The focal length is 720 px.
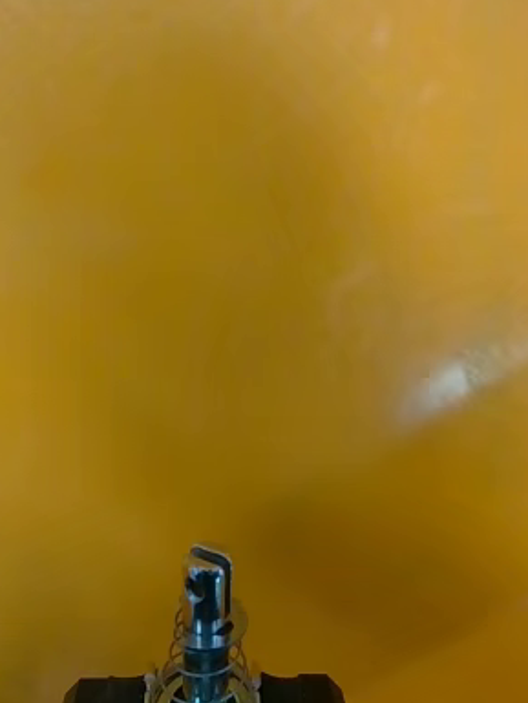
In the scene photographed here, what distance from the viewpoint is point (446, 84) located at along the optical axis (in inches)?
3.77

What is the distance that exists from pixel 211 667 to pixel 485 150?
77 millimetres

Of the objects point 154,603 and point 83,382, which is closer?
point 83,382

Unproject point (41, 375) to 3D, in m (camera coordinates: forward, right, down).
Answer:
(0.107, -0.034, 0.004)

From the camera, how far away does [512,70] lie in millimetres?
96

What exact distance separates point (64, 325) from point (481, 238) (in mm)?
62

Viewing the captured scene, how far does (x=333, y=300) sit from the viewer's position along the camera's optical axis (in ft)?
0.35

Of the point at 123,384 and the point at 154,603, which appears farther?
the point at 154,603

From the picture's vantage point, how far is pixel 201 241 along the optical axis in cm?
10.1

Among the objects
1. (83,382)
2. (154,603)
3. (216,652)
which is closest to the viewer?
(216,652)

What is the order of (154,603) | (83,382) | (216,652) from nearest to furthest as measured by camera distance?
(216,652), (83,382), (154,603)

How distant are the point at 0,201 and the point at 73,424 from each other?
0.119 ft

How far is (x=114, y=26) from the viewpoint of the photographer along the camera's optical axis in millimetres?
87

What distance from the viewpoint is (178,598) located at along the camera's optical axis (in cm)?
12.9

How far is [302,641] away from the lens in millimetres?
137

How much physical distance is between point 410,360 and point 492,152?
32 millimetres

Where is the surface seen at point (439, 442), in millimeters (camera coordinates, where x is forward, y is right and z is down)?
(121, 29, 15)

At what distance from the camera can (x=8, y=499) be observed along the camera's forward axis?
116mm

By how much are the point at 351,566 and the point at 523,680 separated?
0.04m

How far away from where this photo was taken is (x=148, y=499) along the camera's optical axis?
0.12 m

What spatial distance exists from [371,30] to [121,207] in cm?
3.9

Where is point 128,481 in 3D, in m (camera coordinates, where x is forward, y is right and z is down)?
(0.117, -0.022, 0.021)

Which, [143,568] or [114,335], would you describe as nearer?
[114,335]
